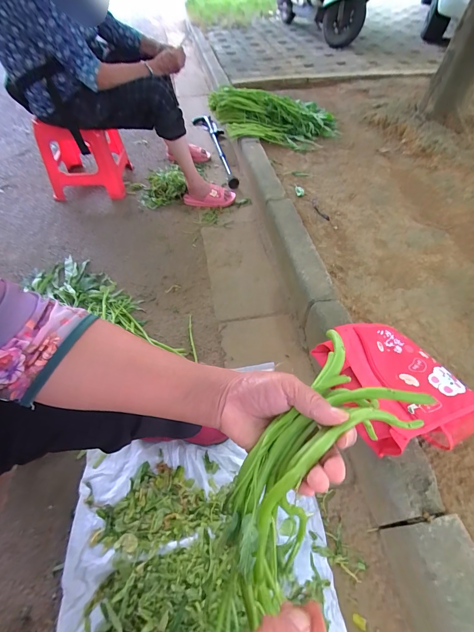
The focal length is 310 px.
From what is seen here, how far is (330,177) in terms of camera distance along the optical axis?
4.141 feet

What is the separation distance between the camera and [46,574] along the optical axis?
0.577 m

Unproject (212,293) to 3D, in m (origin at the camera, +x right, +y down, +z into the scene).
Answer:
(-0.082, -0.077, 1.034)

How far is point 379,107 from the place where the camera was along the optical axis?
1702mm

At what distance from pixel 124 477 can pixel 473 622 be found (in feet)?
2.077

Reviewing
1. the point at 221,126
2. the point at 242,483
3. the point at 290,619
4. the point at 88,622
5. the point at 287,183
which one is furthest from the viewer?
the point at 221,126

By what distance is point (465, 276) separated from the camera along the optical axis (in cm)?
92.0

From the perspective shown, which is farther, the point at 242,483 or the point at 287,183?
the point at 287,183

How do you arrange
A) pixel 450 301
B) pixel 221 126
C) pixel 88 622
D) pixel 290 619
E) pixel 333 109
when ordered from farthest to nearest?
pixel 333 109
pixel 221 126
pixel 450 301
pixel 88 622
pixel 290 619

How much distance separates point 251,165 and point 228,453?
121.4 cm

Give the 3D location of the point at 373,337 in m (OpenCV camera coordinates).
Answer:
(0.298, 0.046, 0.670)

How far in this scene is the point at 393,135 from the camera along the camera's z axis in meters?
1.491

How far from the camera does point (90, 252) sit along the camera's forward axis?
3.589 feet

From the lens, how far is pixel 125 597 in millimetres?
546

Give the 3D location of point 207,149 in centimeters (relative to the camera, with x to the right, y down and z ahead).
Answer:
(-15.2, -85.9, 158.2)

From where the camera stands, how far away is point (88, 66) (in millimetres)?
938

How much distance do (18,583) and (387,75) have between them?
9.870 ft

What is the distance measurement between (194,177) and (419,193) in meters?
0.890

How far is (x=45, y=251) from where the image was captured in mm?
1101

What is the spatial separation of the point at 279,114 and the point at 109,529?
168.9 centimetres

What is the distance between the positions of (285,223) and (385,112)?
3.916 feet

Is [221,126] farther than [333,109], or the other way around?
[333,109]

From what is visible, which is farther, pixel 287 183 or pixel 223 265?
pixel 287 183
